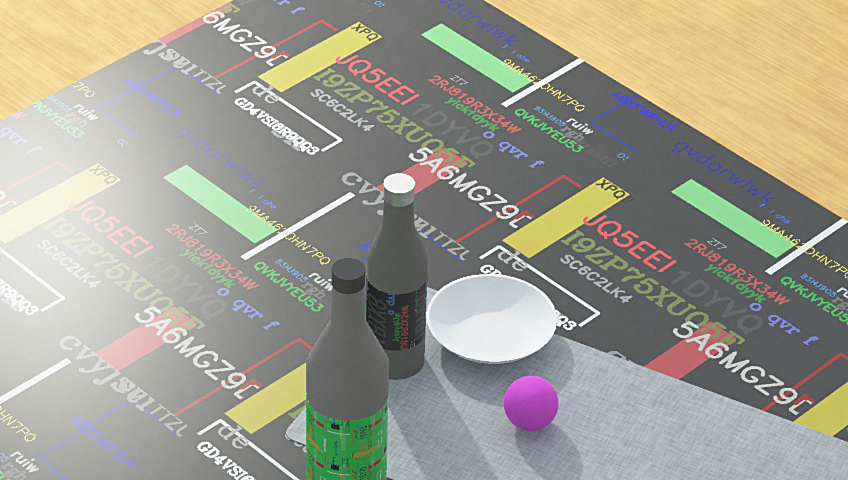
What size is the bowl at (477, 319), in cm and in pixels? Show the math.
Physical span ≈ 13.2 cm
Endpoints: (427, 319), (556, 319)
Span in pixels = 556 − 427 = 129 px
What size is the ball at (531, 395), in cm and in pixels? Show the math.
Physical span ≈ 5.3 cm
Endpoints: (531, 376), (531, 430)
Span in pixels = 430 − 376 = 54 px
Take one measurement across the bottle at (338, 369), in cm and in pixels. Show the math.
Physical span ≈ 7.5 cm
Endpoints: (306, 369), (388, 369)
Span in pixels = 388 − 306 = 82 px
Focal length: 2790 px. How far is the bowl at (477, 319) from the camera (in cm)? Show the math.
Depth = focal length × physical span / span in pixels = 2790 × 13.2 / 129 = 285.5 cm
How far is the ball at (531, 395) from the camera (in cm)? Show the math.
Depth = focal length × physical span / span in pixels = 2790 × 5.3 / 54 = 273.8 cm
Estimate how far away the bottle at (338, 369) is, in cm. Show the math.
Depth = focal length × physical span / span in pixels = 2790 × 7.5 / 82 = 255.2 cm
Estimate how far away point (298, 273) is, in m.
2.937
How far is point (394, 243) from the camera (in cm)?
271.3
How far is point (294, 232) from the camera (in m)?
2.988
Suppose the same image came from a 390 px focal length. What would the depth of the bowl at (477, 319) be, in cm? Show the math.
Depth = focal length × physical span / span in pixels = 390 × 13.2 / 129 = 39.9 cm
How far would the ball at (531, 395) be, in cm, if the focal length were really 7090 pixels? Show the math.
Depth = focal length × physical span / span in pixels = 7090 × 5.3 / 54 = 695.9 cm
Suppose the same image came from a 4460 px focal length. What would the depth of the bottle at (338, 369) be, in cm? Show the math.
Depth = focal length × physical span / span in pixels = 4460 × 7.5 / 82 = 407.9 cm
